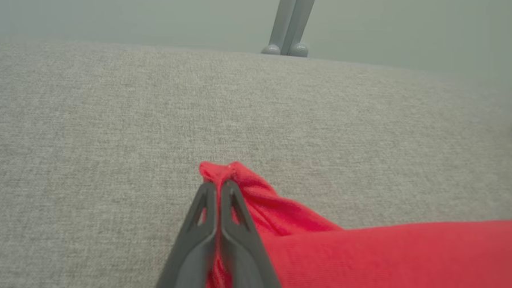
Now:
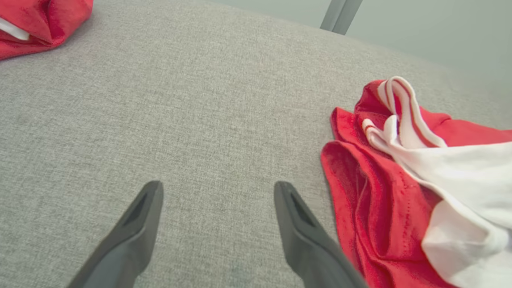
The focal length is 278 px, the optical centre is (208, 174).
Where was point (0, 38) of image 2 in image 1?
out of view
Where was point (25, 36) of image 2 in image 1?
out of view
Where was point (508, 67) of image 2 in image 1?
[491, 35]
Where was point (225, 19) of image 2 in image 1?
[130, 107]
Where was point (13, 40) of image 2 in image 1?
out of view
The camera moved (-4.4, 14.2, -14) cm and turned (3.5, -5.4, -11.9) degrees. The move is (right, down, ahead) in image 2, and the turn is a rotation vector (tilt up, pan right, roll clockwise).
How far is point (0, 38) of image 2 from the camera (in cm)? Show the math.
In image 1: out of view, so can't triangulate
Depth ≈ 19.8 cm
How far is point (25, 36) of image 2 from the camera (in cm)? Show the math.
In image 1: out of view, so can't triangulate
Depth ≈ 19.8 cm
